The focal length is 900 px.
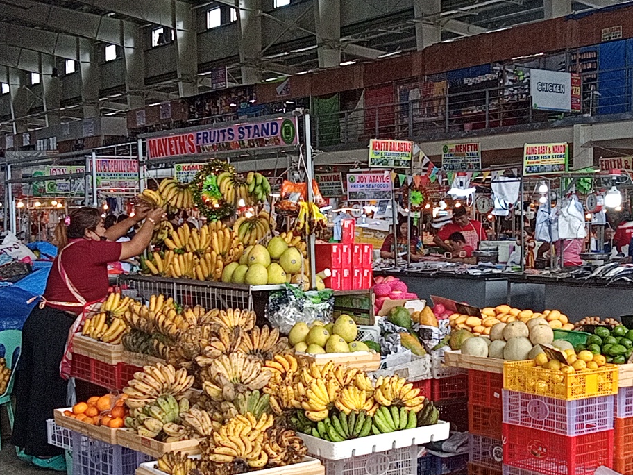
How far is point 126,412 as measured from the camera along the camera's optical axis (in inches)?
179

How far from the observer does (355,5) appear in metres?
22.4

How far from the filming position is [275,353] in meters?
5.05

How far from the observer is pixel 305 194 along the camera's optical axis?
5.81 m

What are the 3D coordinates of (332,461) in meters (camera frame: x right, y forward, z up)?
(0.08, 4.15, -1.04)

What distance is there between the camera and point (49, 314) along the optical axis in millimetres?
6233

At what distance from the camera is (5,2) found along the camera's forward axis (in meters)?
24.7

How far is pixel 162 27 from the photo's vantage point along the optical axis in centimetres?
2755

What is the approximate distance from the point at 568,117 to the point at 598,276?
5.37 m

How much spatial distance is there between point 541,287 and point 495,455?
6415mm

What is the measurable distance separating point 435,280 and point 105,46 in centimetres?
2225

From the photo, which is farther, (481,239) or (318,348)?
(481,239)

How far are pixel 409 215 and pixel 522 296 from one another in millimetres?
3202

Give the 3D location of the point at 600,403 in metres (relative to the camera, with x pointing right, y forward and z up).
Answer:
(1.49, 4.68, -0.87)

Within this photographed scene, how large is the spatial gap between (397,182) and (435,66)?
7010mm

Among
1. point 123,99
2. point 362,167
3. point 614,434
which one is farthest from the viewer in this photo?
point 123,99

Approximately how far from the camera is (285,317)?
5321mm

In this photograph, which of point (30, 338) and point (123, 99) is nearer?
point (30, 338)

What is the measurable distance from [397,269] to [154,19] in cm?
1534

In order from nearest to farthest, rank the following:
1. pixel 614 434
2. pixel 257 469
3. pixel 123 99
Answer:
1. pixel 257 469
2. pixel 614 434
3. pixel 123 99

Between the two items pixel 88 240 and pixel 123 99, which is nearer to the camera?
pixel 88 240

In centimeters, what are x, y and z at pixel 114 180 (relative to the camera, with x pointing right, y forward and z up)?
(-210, 951, 58)

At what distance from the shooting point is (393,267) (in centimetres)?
1334
